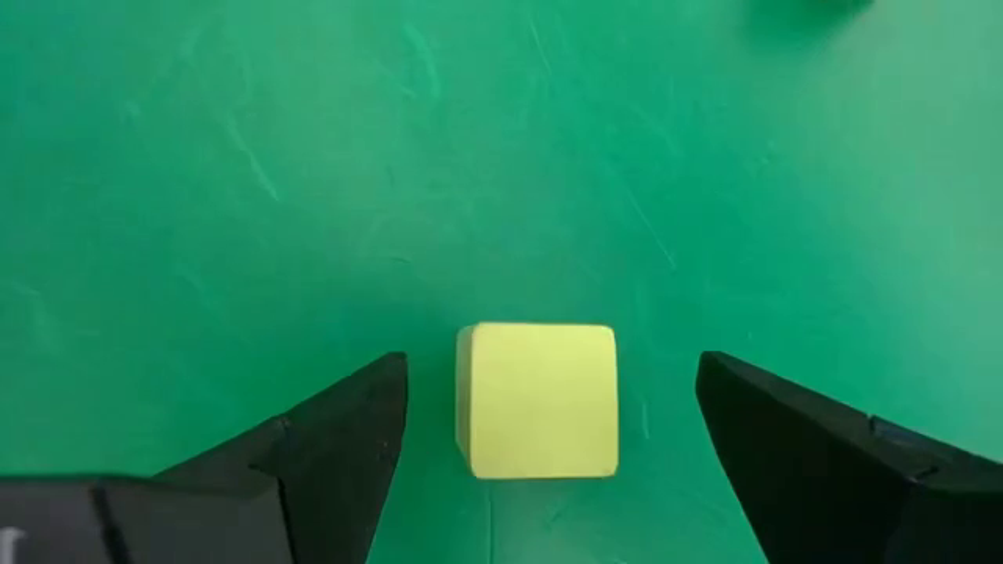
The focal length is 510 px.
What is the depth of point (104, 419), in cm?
10.8
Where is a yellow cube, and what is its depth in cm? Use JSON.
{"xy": [539, 398], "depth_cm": 9.7}
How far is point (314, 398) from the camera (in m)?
0.080
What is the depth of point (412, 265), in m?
0.125
